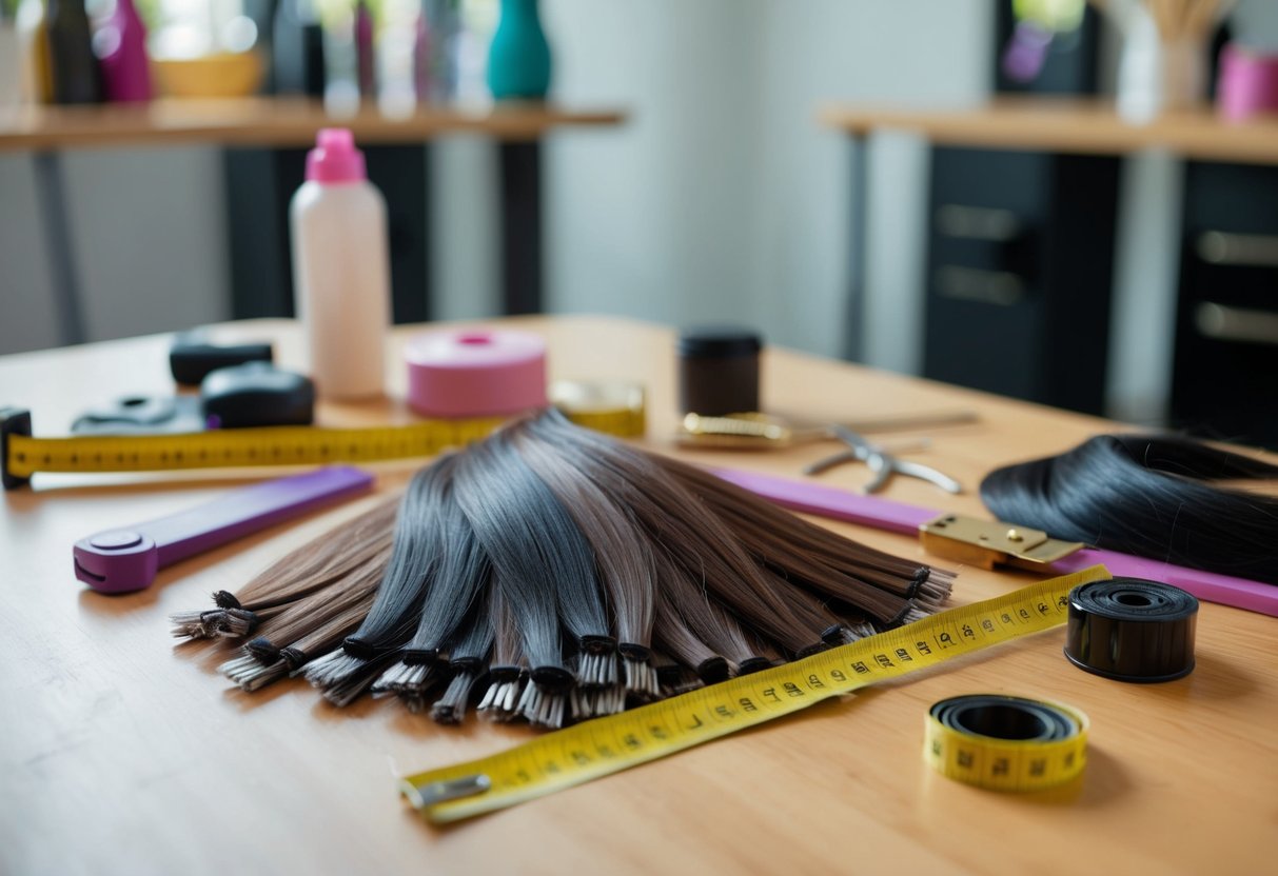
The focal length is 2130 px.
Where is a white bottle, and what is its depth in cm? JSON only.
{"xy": [340, 269], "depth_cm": 113.2}
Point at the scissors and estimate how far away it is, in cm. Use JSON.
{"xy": [880, 463], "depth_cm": 97.5}
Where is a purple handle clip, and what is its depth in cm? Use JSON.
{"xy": [204, 528], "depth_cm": 86.3}
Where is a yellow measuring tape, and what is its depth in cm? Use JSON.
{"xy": [732, 703], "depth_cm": 70.3}
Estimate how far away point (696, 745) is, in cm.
68.4
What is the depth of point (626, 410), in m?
1.057
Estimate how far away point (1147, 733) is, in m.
0.695
